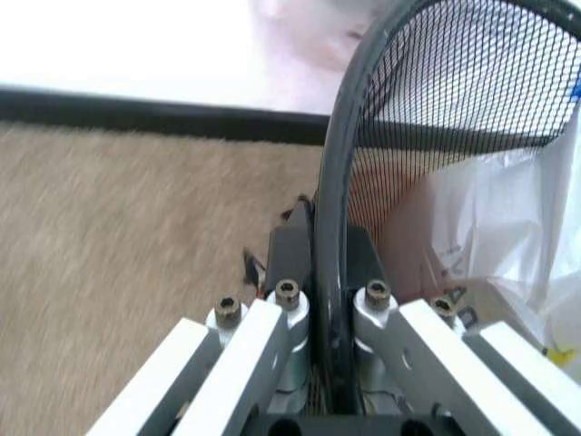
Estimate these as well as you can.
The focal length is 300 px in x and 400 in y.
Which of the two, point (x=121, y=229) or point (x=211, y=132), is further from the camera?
Point (x=211, y=132)
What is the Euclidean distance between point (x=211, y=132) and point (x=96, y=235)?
Approximately 172mm
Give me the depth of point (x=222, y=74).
Approximately 343mm
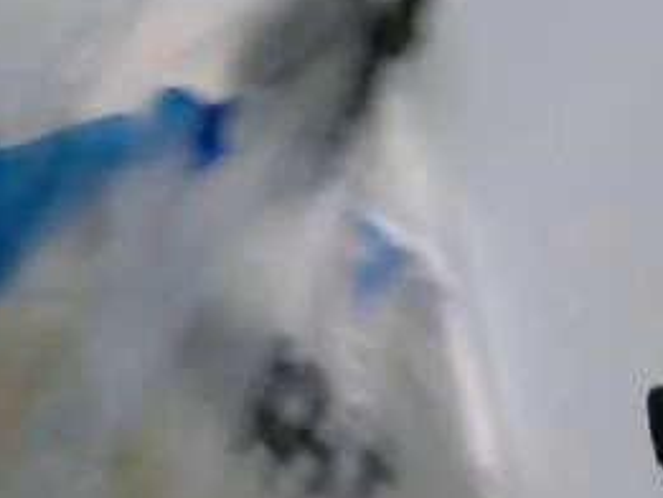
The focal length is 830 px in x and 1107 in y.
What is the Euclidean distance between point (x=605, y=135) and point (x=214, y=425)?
Approximately 205mm
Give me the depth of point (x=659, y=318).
Approximately 388mm
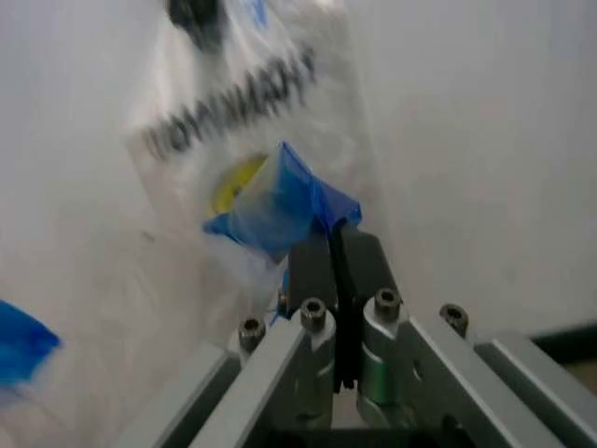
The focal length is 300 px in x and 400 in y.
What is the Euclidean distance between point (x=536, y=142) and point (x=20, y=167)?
Approximately 744mm
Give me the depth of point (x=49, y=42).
Approximately 405mm
